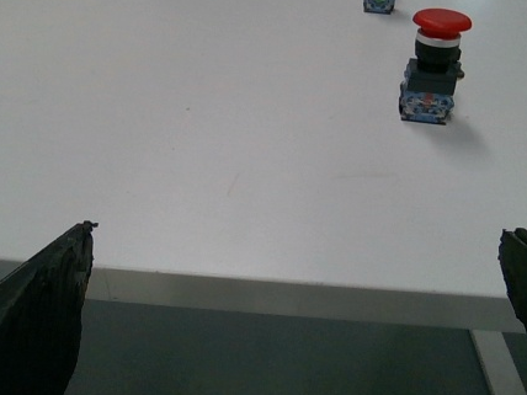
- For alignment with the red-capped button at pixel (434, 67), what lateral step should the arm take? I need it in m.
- Should be 0.117 meters to the right.
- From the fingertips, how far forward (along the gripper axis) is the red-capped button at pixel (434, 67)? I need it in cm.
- Looks like 23.4 centimeters.
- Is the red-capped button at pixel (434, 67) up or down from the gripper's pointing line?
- Go down.
